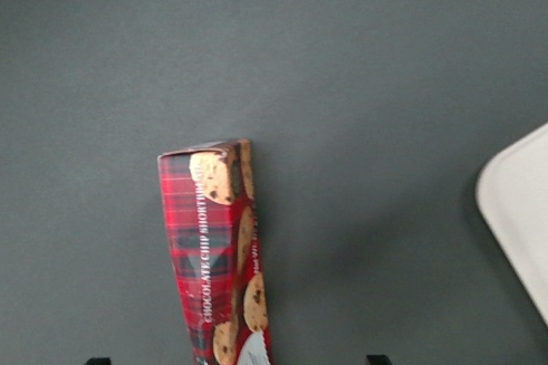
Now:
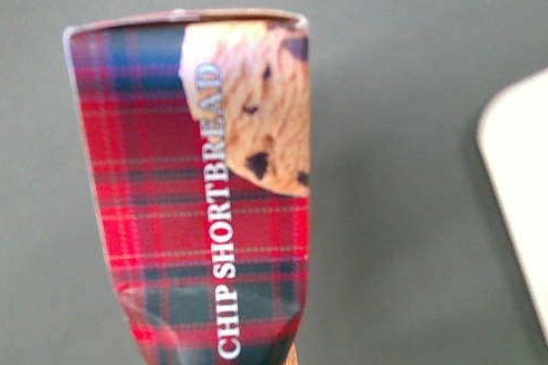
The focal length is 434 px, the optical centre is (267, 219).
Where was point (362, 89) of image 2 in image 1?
[362, 168]
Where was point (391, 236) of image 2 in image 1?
[407, 299]
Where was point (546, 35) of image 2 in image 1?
[525, 103]
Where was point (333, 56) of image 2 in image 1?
[332, 142]
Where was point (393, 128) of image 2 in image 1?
[395, 199]
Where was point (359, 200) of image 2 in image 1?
[373, 268]
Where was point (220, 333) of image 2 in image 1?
moved
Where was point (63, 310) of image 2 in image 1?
out of view
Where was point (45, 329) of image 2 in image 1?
out of view
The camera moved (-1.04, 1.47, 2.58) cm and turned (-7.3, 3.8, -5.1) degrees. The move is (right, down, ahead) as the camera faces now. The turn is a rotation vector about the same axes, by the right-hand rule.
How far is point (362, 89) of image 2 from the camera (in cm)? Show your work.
Match in image 1: (362, 168)
Lens distortion: small
With the camera's turn undone = (362, 168) rotated by (7.3, -3.8, 5.1) degrees = (341, 119)
Shift in y = 119 - 89 = 30 px
Pixels from centre = 119 - 219 = -100 px
Depth = (focal length * move down - pixels from centre * move ahead) / shift = (434 * 1.47 - (-100) * 2.58) / 30 = (637.98 - (-258)) / 30 = 895.98 / 30 = 29.9 cm
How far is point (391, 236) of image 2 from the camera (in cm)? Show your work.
Match in image 1: (407, 299)
Lens distortion: small
With the camera's turn undone = (407, 299) rotated by (7.3, -3.8, 5.1) degrees = (369, 252)
Shift in x = 369 - 391 = -22 px
Pixels from centre = 369 - 267 = 102 px
Depth = (focal length * move right - pixels from centre * move ahead) / shift = (434 * (-1.04) - 102 * 2.58) / (-22) = (-451.36 - 263.16) / (-22) = -714.52 / (-22) = 32.5 cm
